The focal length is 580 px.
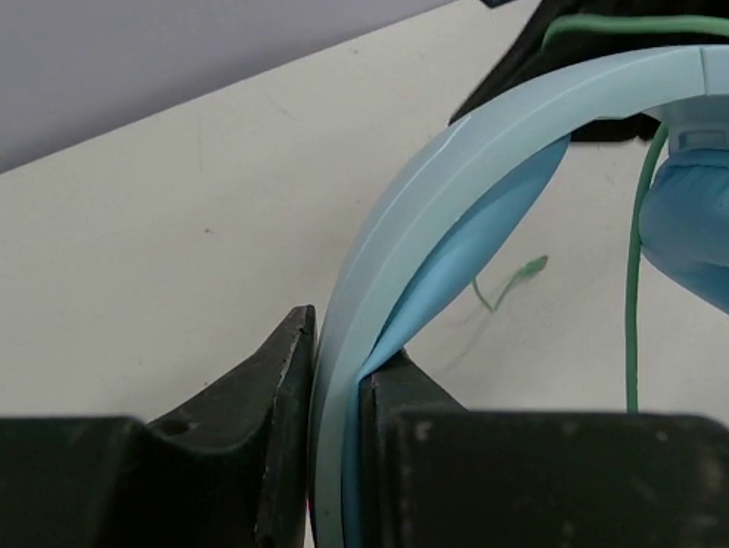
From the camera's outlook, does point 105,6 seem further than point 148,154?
No

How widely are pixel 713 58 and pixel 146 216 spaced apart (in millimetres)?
541

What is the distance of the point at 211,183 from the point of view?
1.944 feet

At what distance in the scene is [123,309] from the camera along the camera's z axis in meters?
0.518

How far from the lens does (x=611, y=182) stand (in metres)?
0.634

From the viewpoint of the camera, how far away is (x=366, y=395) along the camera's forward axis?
0.314 feet

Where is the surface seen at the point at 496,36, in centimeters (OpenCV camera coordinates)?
(17.2, -30.9, 74.3)

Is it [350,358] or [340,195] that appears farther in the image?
[340,195]

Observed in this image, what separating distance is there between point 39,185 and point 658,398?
0.625 meters

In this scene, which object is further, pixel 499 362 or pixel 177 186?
pixel 177 186

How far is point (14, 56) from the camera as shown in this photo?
1.655 feet

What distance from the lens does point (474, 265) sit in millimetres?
110

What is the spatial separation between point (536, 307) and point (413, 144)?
0.225 meters

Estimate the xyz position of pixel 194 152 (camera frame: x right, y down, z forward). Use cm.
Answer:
(-18.1, -12.9, 61.1)

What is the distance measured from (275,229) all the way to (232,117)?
0.158 metres

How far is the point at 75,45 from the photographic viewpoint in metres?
0.528

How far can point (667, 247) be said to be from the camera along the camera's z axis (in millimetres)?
153
